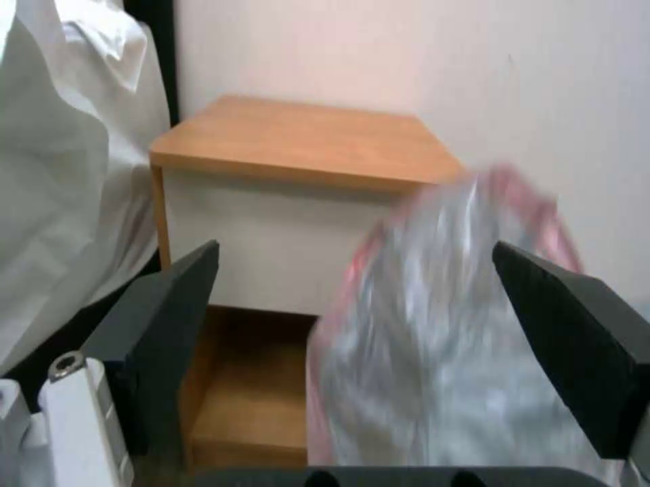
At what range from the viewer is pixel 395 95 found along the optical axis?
2.197ft

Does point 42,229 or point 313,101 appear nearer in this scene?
point 42,229

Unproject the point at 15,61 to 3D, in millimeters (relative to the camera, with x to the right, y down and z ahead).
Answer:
(-173, -76, 185)

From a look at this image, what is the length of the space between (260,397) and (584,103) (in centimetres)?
76.8

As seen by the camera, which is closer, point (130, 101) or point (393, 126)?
point (130, 101)

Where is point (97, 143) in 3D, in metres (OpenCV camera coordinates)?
(-0.175, -0.057, 0.254)

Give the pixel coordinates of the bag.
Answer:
(439, 325)

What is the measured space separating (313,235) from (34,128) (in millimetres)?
267

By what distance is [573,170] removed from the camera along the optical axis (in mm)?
701

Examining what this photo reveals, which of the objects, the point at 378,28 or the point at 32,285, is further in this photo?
the point at 378,28

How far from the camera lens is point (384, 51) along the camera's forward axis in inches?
25.39

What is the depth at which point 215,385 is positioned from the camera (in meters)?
0.64

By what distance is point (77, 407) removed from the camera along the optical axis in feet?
0.21

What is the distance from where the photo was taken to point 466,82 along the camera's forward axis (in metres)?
0.66

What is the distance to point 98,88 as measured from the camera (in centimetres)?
40.9

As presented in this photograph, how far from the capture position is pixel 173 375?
0.09 metres

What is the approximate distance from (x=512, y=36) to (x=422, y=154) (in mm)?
353

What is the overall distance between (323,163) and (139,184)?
27.8 cm
